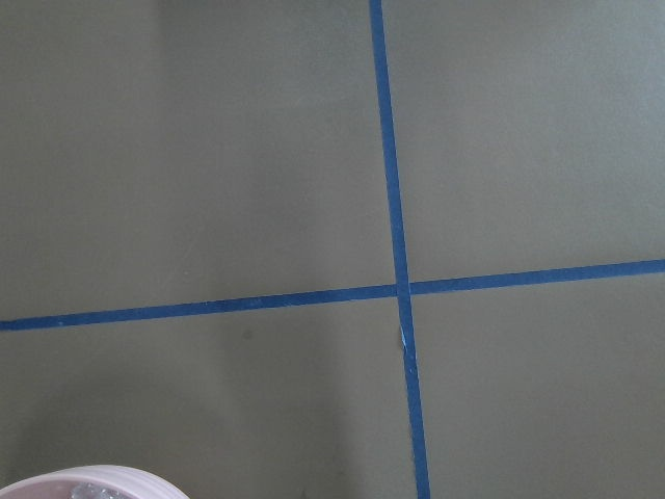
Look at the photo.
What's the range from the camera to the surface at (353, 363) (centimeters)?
38.5
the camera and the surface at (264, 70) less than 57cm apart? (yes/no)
Yes.
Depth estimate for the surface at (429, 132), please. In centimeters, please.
39.3
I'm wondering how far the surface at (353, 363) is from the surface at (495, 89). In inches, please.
9.8
